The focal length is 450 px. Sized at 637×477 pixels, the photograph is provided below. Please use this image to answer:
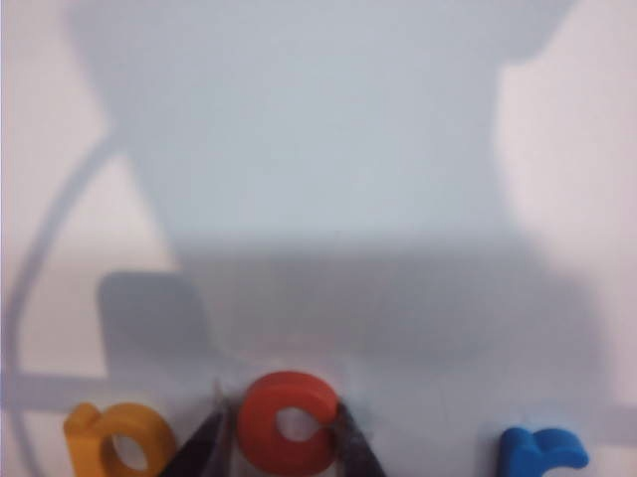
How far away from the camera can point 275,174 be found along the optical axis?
8.8 cm

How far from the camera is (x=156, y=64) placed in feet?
0.28

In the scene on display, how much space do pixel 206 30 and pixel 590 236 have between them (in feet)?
0.27

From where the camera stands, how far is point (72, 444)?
10.3cm

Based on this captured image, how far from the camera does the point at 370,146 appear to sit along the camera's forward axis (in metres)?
0.09

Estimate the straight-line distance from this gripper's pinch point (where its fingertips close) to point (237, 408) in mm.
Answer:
14

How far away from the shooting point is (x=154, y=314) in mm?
98

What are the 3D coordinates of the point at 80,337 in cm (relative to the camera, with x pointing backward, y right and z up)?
(-10.1, -5.4, -2.2)

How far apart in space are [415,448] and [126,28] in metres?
0.10

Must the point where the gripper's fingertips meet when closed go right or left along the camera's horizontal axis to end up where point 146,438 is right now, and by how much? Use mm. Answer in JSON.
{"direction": "left", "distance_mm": 31}

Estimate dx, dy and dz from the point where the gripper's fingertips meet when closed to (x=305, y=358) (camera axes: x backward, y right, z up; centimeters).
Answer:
(-0.3, 0.5, 1.1)

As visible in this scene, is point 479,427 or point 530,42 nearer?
point 530,42

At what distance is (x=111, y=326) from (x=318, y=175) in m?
0.06

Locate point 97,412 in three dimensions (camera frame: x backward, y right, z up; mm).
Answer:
(-105, -53, -41)

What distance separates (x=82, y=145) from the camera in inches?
3.50

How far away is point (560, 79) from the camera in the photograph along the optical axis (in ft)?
0.26

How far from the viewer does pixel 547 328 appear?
93mm

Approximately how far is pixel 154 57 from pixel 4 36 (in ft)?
0.10

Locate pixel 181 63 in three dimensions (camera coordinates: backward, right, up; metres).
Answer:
(-0.083, -0.026, 0.032)

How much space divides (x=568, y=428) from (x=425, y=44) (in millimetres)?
86

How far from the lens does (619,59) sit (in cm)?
7.8

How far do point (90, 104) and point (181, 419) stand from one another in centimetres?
7.1
